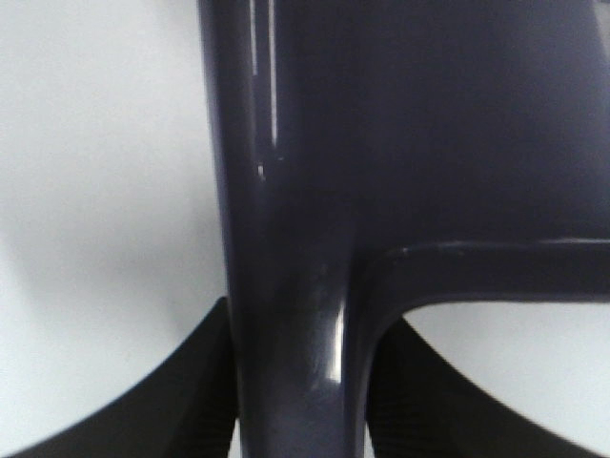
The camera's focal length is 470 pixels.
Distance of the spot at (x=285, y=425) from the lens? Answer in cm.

12.0 centimeters

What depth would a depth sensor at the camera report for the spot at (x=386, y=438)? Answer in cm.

9.4 centimeters

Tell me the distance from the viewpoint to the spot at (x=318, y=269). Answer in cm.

11.9 centimeters

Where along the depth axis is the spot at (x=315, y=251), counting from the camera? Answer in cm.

11.9 centimeters

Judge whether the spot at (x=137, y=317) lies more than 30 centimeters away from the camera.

no

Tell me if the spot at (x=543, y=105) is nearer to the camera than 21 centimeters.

yes

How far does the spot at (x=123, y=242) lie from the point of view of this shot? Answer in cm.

13.4 centimeters

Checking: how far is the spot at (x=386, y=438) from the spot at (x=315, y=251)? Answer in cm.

4.5 centimeters

